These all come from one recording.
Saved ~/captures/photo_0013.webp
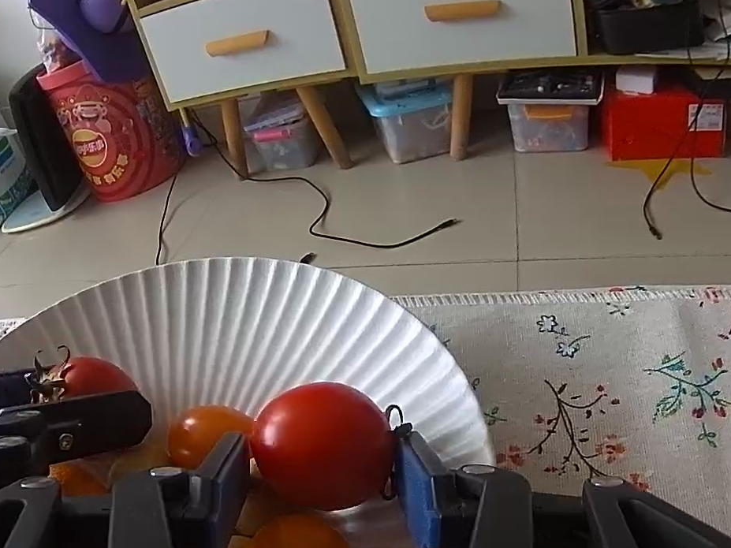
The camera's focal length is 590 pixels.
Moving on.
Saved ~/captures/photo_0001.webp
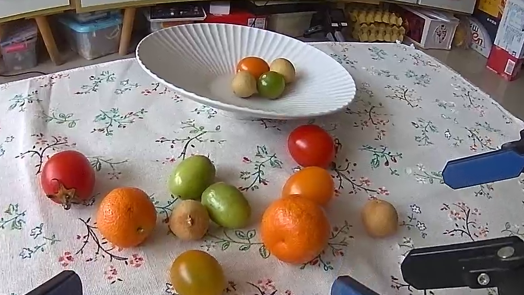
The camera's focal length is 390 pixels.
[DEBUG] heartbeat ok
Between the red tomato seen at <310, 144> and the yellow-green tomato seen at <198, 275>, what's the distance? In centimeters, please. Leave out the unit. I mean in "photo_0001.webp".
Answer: 14.3
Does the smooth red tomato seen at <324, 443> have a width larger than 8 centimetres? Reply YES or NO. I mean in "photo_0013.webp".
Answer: NO
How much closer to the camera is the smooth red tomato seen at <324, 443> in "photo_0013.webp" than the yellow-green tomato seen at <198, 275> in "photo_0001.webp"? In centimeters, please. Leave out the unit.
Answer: 7.4
